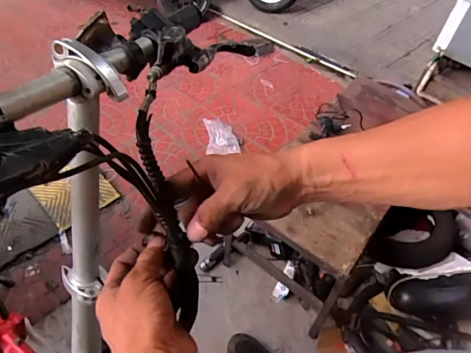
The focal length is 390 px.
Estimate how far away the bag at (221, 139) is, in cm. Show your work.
Edges: (205, 151), (241, 151)
True size ~ 15.8 cm
Size in the image = 241 - 205 = 36 px
Distance from the camera = focal length * true size / size in the image = 390 * 15.8 / 36 = 171.2 cm
